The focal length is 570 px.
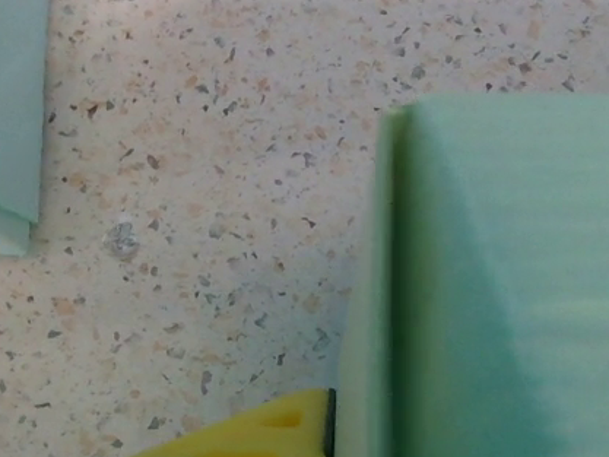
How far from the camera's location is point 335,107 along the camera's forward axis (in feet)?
0.459

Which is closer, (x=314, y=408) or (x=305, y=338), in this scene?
(x=314, y=408)

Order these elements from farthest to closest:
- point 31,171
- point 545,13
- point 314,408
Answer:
point 545,13 → point 31,171 → point 314,408

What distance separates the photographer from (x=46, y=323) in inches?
5.08

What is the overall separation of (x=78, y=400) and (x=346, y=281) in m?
0.065

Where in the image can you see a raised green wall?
(574,298)

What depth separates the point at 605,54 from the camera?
5.78 inches

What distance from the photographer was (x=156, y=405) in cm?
12.8

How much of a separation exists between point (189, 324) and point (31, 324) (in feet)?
0.112

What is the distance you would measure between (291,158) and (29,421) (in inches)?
3.20

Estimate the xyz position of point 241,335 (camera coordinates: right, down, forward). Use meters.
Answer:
(-0.014, 0.024, 0.131)

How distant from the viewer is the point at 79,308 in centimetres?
13.0

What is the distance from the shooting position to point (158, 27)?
0.458 ft

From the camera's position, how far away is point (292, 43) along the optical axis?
0.141 meters

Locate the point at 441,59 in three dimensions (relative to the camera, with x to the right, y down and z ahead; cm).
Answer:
(3.6, -4.4, 14.4)

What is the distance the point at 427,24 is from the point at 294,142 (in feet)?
0.156

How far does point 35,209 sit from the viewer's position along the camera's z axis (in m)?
0.127
